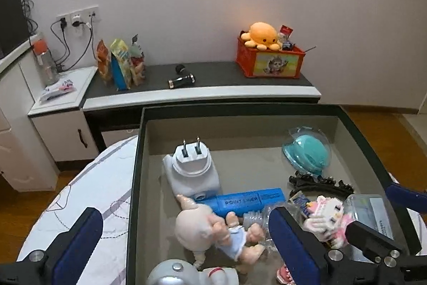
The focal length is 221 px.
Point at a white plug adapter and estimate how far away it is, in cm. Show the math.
Location: (192, 170)
Endpoints: (181, 145), (200, 196)
Size in pixels = sqrt((200 - 181)^2 + (196 - 145)^2) = 54 px
True size: about 5.2 cm
Depth = focal length * true size / size in pixels = 221 * 5.2 / 54 = 21.3 cm
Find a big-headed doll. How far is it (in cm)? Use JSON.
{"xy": [214, 234], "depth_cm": 15.3}
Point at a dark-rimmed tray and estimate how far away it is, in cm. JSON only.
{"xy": [135, 200], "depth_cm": 17.7}
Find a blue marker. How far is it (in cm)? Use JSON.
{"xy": [245, 200], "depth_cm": 20.8}
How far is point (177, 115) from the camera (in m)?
0.259
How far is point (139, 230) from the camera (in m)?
0.174
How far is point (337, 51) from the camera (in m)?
1.146
